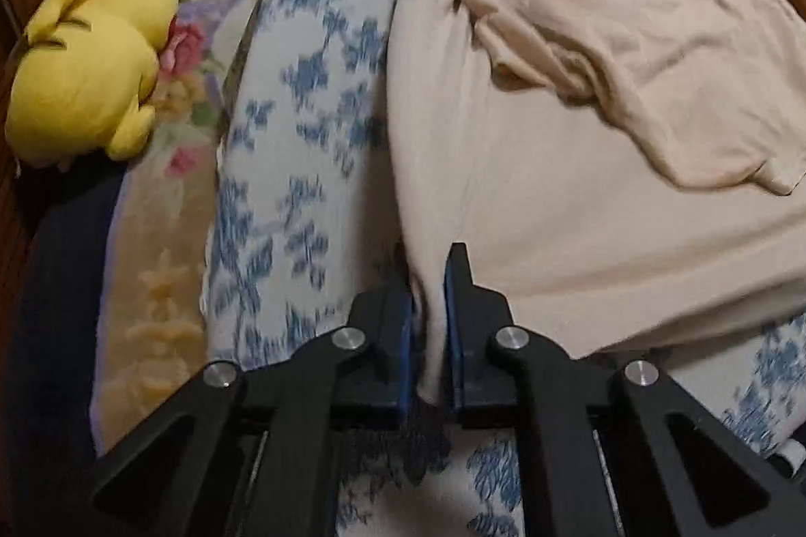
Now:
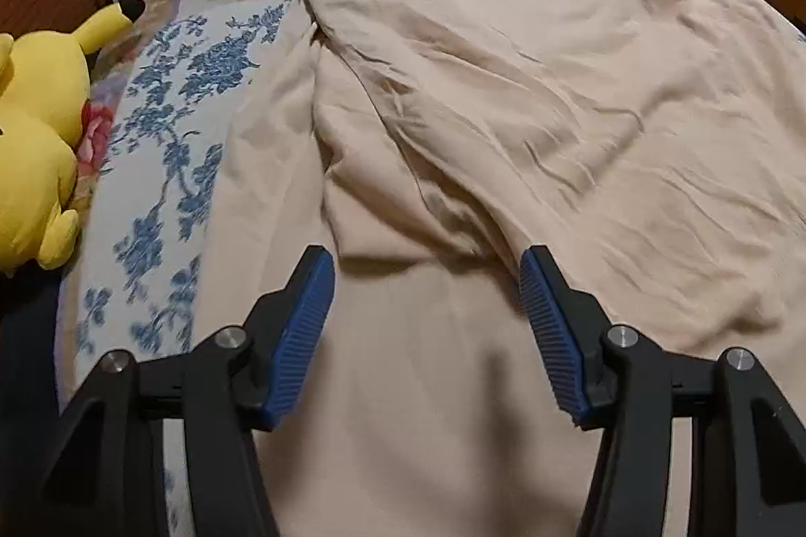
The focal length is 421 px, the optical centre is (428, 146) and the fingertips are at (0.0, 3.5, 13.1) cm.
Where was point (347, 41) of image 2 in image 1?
out of view
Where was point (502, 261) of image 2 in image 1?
[602, 97]
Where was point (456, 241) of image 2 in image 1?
[572, 79]
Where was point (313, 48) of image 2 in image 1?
out of view
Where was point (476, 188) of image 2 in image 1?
[588, 48]
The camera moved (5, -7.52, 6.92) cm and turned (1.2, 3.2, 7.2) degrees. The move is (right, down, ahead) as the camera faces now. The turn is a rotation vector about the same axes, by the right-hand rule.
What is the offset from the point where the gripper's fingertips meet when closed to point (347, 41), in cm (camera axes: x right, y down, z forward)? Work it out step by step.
Match in image 1: out of view, so can't triangulate
Depth by eye ≈ 23.5 cm
Right of the camera ≈ -4.7 cm
Down from the camera ≈ -6.0 cm
From the fingertips = (right, down, depth) − fingertips = (-4.7, -6.0, 23.5) − (0.0, 3.5, 13.1) = (-4.7, -9.5, 10.4) cm
Between the fingers? no
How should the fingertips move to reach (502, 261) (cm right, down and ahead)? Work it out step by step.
Match in image 1: (602, 97)
Lens distortion: small
Without the rotation = (602, 97) rotated by (-1.2, -3.2, -7.2) degrees = (568, 87)
Parallax in y = 87 − 261 = -174 px
Pixels from centre = 87 − 146 = -59 px
Depth = (focal length × move down − pixels from centre × move ahead) / parallax = (421 × (-7.52) − (-59) × 6.92) / (-174) = (-3165.92 − (-408.28)) / (-174) = -2757.64 / (-174) = 15.8 cm
Right of the camera ≈ 2.9 cm
Down from the camera ≈ 4.5 cm
From the fingertips = (right, down, depth) − fingertips = (2.9, 4.5, 15.8) − (0.0, 3.5, 13.1) = (2.9, 1.0, 2.7) cm
Between the fingers? no
